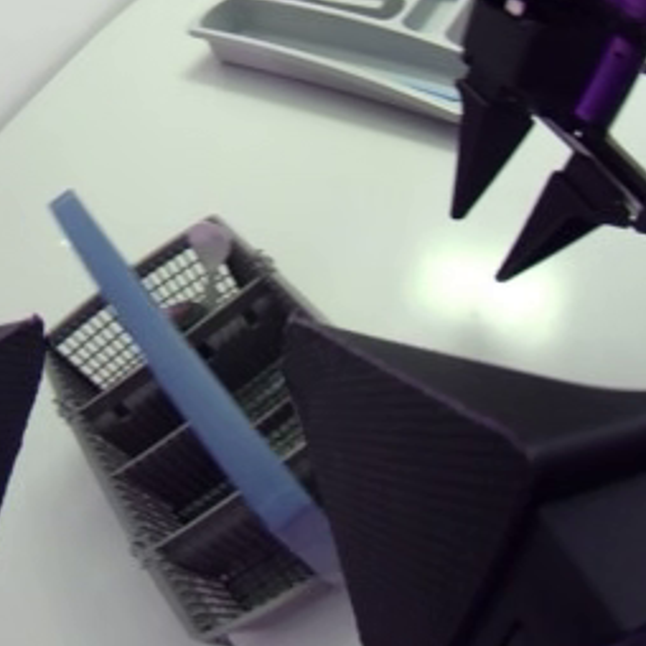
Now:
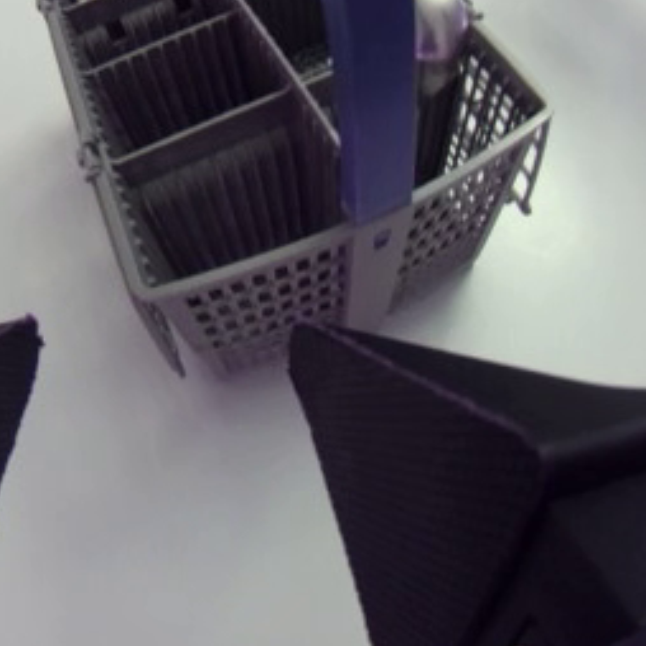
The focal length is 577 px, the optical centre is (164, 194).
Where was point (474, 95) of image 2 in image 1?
hidden
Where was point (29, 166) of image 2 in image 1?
[70, 488]
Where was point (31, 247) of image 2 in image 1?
[92, 556]
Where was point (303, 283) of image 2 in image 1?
[300, 593]
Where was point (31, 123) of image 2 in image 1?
[60, 449]
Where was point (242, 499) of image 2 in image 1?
out of view
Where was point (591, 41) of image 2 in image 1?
hidden
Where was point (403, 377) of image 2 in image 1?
on the gripper
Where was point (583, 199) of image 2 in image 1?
hidden
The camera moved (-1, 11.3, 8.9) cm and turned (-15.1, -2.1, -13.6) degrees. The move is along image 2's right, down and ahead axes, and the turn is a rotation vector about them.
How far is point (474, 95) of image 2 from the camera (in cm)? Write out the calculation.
Match in image 1: hidden, so can't triangulate
Estimated depth: about 20.0 cm
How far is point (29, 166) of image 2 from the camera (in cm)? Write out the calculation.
Match in image 1: (70, 488)
Lens distortion: too large to triangulate
Estimated depth: about 36.3 cm
